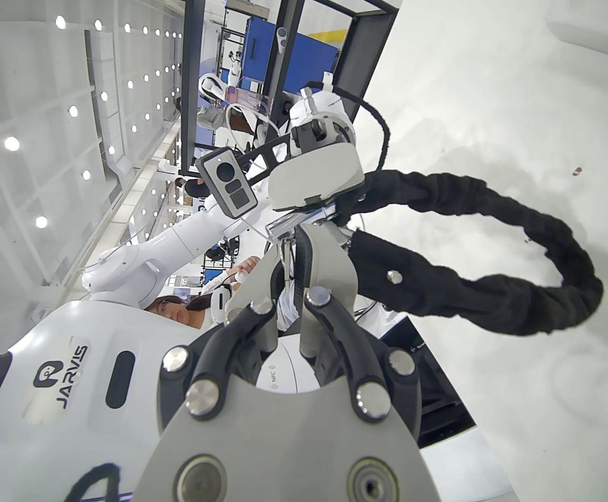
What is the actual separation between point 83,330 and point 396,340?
0.815 m

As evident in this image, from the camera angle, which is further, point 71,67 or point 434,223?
point 71,67

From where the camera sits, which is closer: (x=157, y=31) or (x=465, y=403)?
(x=465, y=403)

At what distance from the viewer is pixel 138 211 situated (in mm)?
5893

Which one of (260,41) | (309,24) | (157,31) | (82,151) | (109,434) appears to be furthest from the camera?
(157,31)

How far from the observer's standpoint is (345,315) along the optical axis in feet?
0.262

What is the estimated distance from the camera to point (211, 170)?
0.700ft

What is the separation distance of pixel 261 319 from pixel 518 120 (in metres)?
0.390

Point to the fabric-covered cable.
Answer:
(536, 222)

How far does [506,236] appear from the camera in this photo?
0.269m

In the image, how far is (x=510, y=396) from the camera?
9.72 inches

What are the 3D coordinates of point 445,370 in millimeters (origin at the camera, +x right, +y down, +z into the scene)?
(230, 197, 330)

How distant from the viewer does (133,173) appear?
6.127 meters

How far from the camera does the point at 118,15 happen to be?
4307mm

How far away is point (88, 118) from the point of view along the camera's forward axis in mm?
4500

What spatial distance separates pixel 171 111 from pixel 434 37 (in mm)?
8489

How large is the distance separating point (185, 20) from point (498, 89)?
0.901 metres

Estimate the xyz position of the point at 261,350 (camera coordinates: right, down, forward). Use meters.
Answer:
(-0.013, 0.043, 0.088)
